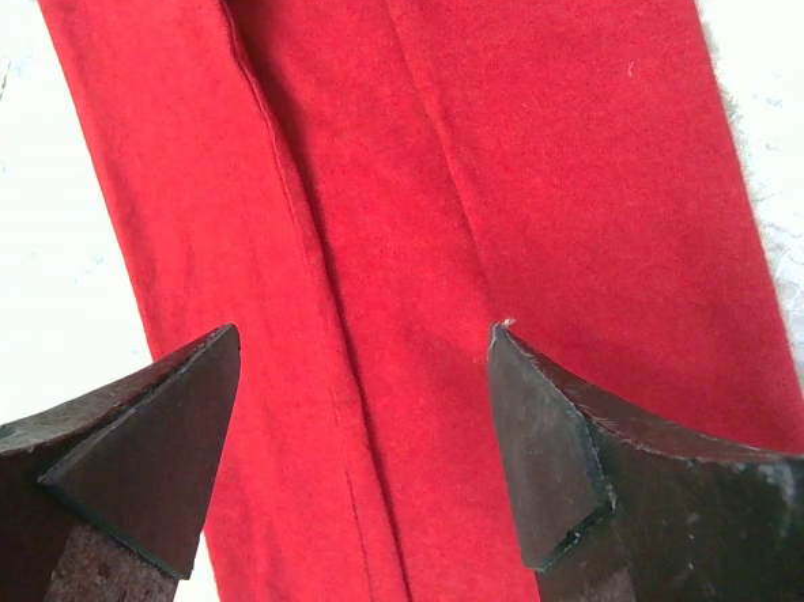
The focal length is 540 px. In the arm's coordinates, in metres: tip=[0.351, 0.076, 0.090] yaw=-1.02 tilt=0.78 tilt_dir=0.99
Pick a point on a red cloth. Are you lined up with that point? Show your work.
Red cloth: at (373, 154)
Going straight down, the gripper lands at: (439, 286)
Offset right in the picture ≈ -0.027 m
Offset up in the picture ≈ 0.053 m
Picture right, in the arm's axes = (cos(yaw), sin(yaw)) = (cos(-1.02), sin(-1.02)) = (0.523, -0.852)
Picture up, in the arm's axes = (-sin(yaw), cos(yaw)) = (0.852, 0.523)
Move = offset right × picture right + offset up × picture up = -0.027 × (0.523, -0.852) + 0.053 × (0.852, 0.523) = (0.031, 0.051) m
New position = tip + move = (0.351, 0.076) + (0.031, 0.051) = (0.382, 0.127) m
Length of the move = √(0.031² + 0.051²) = 0.060 m
Lined up (within 0.02 m)? 0.060 ≥ 0.02, so no
